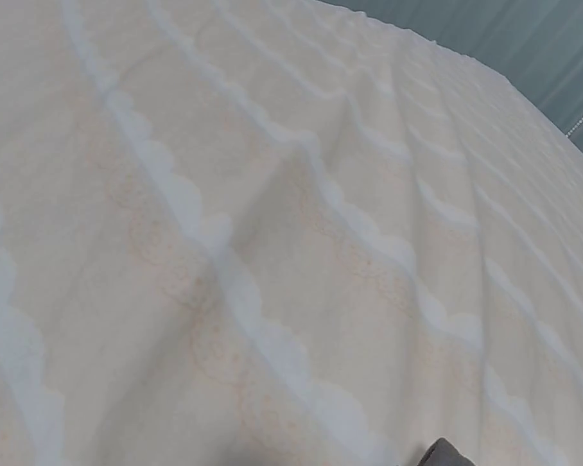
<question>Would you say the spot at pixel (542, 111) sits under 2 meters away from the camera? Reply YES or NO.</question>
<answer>YES</answer>
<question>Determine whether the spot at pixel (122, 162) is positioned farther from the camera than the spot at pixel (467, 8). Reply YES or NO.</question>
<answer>NO</answer>
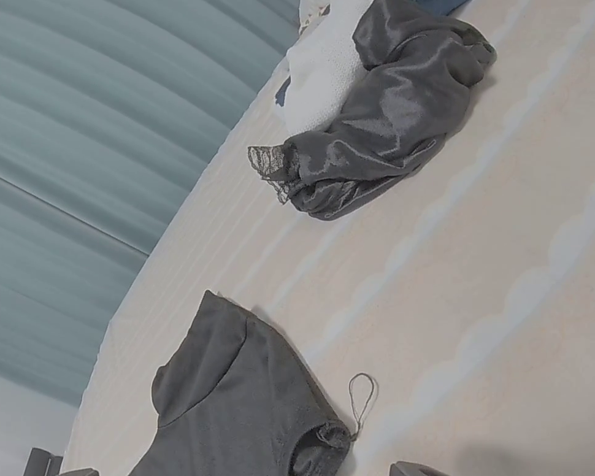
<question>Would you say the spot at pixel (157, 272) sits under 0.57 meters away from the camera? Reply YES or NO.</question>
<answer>NO</answer>
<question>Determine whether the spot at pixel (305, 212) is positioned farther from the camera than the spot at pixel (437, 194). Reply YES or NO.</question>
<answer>YES</answer>
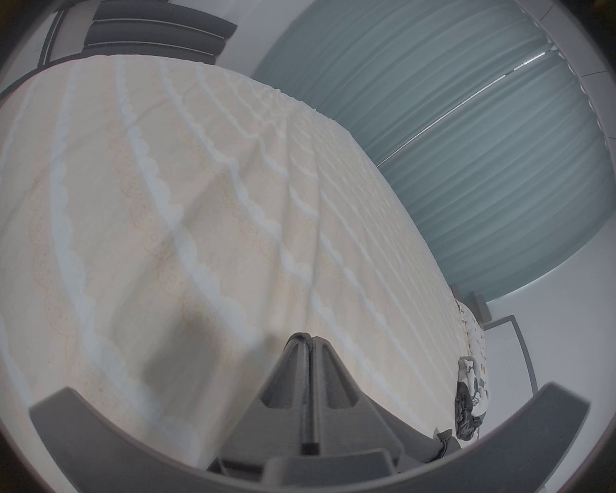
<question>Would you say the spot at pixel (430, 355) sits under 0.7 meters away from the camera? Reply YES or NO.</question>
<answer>YES</answer>
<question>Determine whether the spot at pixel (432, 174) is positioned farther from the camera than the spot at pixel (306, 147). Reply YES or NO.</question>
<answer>YES</answer>
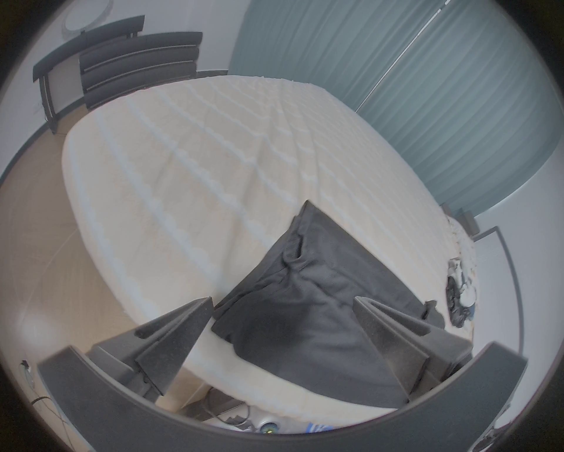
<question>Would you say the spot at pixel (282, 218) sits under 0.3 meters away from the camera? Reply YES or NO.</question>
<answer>YES</answer>
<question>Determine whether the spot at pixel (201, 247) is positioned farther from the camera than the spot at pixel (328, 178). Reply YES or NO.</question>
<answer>NO</answer>
